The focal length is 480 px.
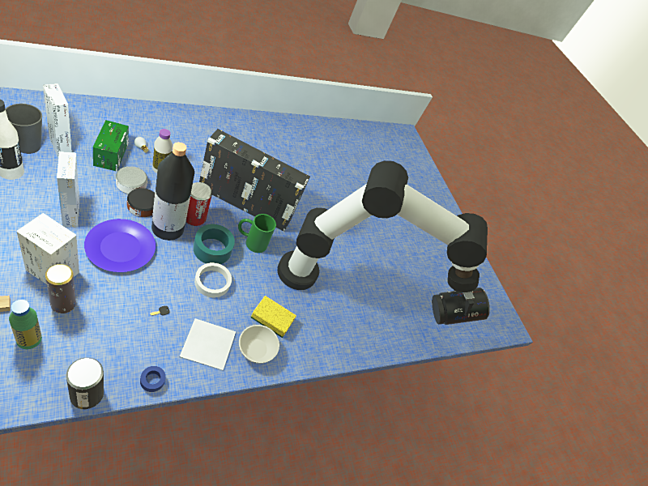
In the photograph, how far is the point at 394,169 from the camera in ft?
3.585

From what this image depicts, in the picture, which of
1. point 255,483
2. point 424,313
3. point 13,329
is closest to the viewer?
point 13,329

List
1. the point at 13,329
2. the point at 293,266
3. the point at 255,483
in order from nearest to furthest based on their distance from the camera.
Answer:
1. the point at 13,329
2. the point at 293,266
3. the point at 255,483

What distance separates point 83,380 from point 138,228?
48.7 cm

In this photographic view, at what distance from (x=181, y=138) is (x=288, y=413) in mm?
1051

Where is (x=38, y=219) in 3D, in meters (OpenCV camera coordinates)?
(-0.636, -0.051, 1.070)

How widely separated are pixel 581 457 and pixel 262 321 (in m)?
1.689

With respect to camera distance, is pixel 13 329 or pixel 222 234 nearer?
pixel 13 329

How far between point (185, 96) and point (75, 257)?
2.538 ft

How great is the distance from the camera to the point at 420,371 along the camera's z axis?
2081 millimetres

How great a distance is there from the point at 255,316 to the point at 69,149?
28.52 inches

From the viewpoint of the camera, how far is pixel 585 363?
2443 millimetres

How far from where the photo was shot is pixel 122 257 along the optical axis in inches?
49.34

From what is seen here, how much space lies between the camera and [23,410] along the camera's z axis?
0.977 m

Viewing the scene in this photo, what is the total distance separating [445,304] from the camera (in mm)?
1287

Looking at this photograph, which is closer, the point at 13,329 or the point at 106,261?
the point at 13,329

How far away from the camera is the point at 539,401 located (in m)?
2.198

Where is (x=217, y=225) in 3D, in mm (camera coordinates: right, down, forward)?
(-302, -49, 1362)

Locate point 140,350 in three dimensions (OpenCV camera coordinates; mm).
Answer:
(-431, 252, 1128)

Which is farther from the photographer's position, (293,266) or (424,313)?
(424,313)

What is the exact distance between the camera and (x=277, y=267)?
139.9cm

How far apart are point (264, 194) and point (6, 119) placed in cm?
66.3

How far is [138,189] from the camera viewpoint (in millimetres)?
1362
